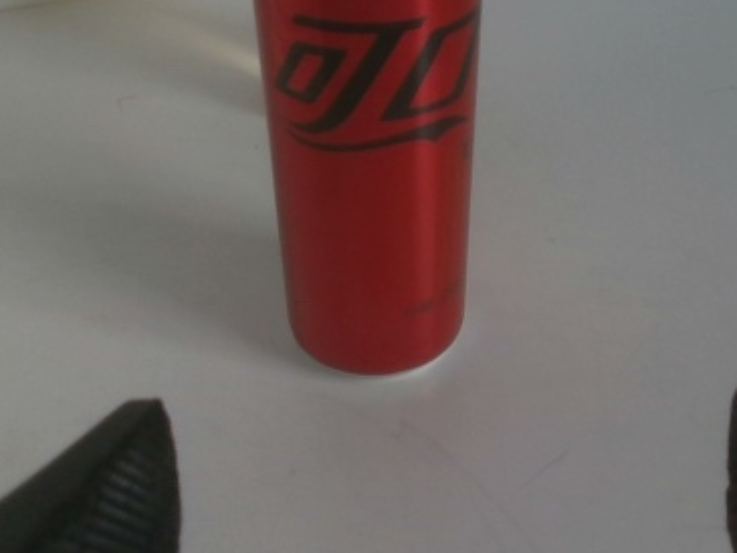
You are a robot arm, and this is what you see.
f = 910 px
Input: The gripper must shift which way to line up with the can at 368,112, left or right?
[a] left
[b] right
Output: a
Input: How far forward is the can at 368,112, measured from the fingertips along where the gripper points?
[a] 369 mm
[b] 110 mm
[c] 60 mm
[d] 202 mm
Output: b
Input: camera view, up or down, to get the fingers pointed at the can at 368,112
[a] up
[b] down
Output: a
